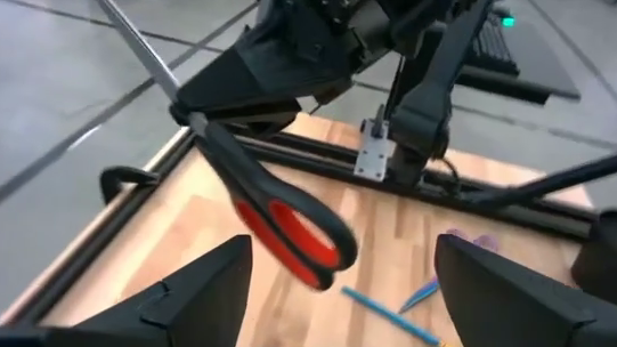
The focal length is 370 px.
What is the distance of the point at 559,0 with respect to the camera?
5.070m

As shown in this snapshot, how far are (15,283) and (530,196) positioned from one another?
1608mm

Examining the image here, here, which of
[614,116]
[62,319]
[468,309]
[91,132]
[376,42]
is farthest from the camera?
[614,116]

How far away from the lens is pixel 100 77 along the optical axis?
246.7 centimetres

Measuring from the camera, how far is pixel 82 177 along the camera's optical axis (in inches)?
68.53

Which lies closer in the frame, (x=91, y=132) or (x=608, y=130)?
(x=91, y=132)

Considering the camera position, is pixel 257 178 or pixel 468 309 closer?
pixel 468 309

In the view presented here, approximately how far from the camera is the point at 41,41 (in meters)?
2.715

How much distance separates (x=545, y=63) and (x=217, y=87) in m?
1.128

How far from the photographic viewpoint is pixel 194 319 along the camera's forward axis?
66 mm

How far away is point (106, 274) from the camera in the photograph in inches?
17.17

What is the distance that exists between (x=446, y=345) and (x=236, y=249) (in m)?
0.413

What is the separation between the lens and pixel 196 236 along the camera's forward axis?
0.497 metres

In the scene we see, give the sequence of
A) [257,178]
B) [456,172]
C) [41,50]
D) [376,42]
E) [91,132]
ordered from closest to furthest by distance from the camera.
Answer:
1. [257,178]
2. [376,42]
3. [456,172]
4. [91,132]
5. [41,50]

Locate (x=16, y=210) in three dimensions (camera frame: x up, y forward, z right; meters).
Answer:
(-0.156, 1.546, -1.229)

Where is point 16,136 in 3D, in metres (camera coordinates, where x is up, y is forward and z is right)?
(0.191, 1.908, -1.509)

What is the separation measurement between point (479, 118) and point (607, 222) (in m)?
2.351

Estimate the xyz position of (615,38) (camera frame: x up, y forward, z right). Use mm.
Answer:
(1575, 4267, 3578)

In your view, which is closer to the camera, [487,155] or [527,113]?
[487,155]

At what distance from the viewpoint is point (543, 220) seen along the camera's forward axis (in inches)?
23.19

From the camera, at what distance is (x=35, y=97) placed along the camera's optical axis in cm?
218.6

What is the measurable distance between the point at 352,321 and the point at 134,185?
0.358 metres

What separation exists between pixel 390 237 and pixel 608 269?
0.279m
